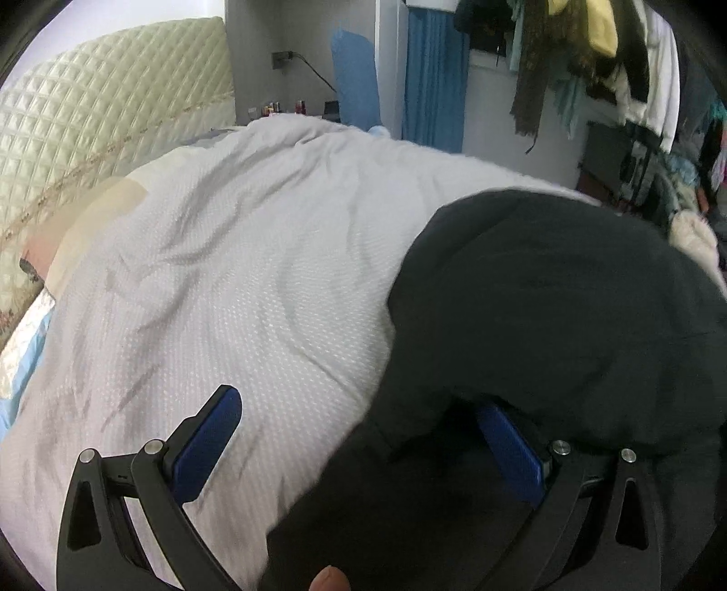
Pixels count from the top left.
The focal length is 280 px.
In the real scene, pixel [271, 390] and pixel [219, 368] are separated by 5 cm, point to point.
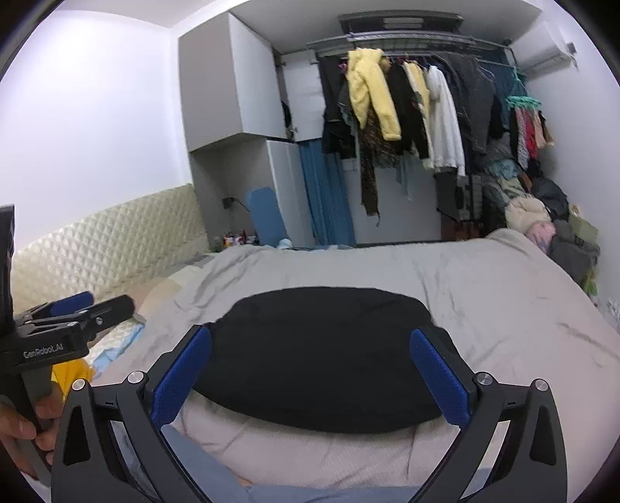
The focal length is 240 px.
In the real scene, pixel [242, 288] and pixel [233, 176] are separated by 117 cm, point to point.
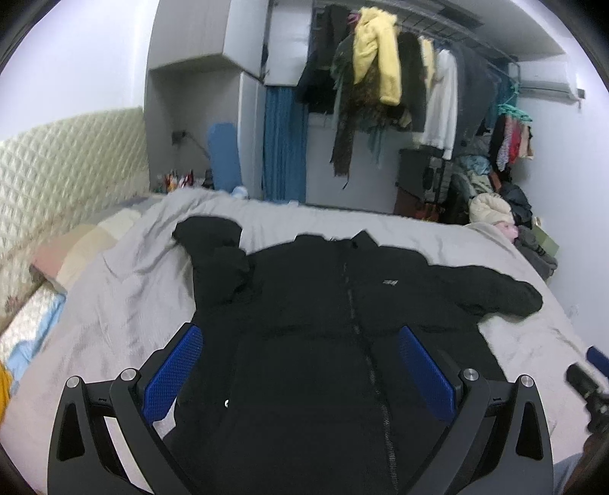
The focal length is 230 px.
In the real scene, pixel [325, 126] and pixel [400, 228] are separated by 161 cm, point to point.
